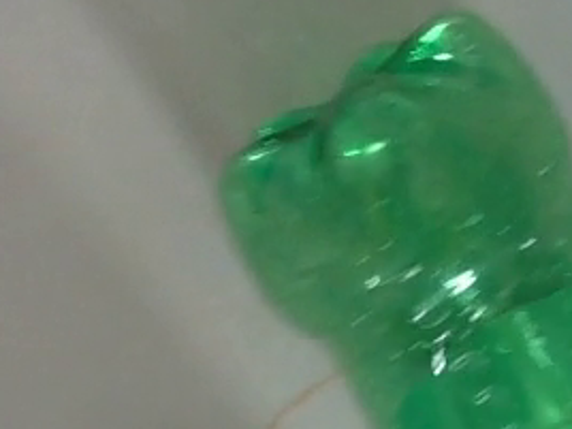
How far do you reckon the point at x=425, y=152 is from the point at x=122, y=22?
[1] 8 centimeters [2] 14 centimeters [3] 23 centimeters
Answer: 1
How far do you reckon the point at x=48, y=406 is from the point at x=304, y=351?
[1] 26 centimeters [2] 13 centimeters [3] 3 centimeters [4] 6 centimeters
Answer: 4
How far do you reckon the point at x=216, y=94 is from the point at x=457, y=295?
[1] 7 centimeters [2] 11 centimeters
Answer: 1
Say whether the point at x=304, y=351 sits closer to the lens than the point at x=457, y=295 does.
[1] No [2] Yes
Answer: 1
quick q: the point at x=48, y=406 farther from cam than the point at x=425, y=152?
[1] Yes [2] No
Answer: 1
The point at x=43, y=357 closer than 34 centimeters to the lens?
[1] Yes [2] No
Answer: 1
